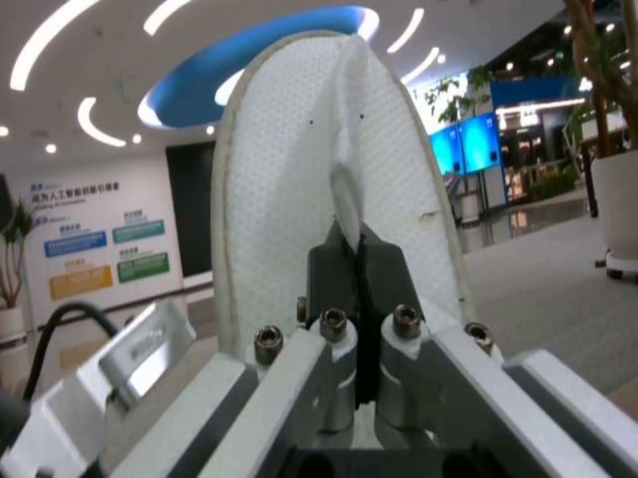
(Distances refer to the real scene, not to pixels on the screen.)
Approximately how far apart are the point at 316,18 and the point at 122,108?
10.773 feet

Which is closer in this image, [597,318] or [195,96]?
[597,318]

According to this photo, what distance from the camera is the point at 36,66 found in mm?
3988

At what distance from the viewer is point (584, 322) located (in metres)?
1.253

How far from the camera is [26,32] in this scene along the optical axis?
3.558 m

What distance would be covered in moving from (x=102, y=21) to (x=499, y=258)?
15.063 ft

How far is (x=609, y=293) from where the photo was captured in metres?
1.452

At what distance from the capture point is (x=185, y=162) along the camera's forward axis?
6082mm

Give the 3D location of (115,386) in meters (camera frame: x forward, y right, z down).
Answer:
(0.194, -0.124, 0.068)

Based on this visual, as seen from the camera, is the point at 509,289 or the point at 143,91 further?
the point at 143,91

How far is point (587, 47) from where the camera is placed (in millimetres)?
1546

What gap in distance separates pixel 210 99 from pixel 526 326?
5216 millimetres

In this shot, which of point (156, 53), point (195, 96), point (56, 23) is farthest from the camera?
point (195, 96)

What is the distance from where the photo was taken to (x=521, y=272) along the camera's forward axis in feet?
7.142

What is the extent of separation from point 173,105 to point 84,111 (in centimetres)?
129.5

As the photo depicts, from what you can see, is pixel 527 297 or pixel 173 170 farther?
pixel 173 170

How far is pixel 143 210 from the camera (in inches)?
232.07

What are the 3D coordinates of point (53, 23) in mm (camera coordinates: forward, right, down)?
(3519, -2937, -1780)

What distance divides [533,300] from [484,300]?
254mm

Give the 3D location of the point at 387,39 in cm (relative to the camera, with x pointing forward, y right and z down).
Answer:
(512.9, 107.6, -239.7)

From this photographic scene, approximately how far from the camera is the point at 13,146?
521.6cm

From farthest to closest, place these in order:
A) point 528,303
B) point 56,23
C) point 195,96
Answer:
point 195,96
point 56,23
point 528,303
